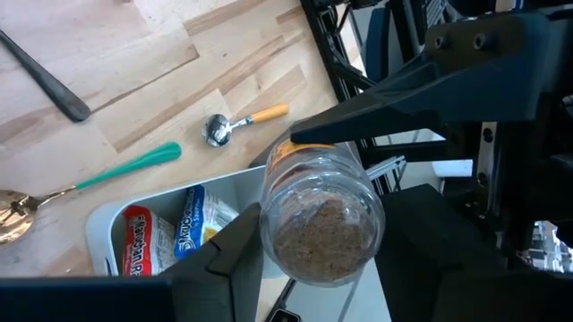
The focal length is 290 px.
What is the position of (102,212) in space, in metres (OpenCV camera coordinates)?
(-0.172, 0.045, 0.265)

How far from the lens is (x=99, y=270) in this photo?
25.4cm

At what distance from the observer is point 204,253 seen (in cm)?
6.7

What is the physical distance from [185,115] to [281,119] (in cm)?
17.7

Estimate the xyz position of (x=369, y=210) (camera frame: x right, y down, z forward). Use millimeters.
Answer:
(22, 13, 81)

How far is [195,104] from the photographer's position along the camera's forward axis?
0.361 metres

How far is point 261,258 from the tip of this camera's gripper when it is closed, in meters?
0.028

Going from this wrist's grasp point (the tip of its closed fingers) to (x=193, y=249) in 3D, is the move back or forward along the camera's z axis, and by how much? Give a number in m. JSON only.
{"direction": "forward", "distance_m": 0.142}

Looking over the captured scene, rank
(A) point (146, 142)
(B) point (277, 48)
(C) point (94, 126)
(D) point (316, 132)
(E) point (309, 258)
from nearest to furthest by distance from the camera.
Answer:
(E) point (309, 258) → (D) point (316, 132) → (C) point (94, 126) → (A) point (146, 142) → (B) point (277, 48)

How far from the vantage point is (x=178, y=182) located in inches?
13.29

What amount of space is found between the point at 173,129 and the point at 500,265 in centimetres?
33.3

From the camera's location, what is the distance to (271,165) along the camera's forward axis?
105mm

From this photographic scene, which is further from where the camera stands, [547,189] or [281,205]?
[547,189]

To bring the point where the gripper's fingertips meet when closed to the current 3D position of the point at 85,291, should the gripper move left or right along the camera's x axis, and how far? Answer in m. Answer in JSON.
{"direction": "left", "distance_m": 0.035}

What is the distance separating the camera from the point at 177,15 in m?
0.346

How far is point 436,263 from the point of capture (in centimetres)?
6.2

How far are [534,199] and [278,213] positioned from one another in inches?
4.30

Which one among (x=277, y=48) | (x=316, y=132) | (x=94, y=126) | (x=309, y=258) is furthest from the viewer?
(x=277, y=48)

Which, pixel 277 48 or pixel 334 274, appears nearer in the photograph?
pixel 334 274

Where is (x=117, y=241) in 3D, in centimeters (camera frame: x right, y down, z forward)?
(-16.3, 7.4, 27.4)

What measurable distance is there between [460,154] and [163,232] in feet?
0.842

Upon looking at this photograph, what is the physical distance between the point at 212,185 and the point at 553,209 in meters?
0.326

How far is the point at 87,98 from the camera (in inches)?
10.64

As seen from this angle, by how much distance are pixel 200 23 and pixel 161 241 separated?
0.273 m

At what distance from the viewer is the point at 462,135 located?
0.134 meters

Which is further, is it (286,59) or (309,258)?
(286,59)

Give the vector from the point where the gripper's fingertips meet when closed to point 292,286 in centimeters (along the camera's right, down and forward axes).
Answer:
(-0.4, 18.7, 37.6)
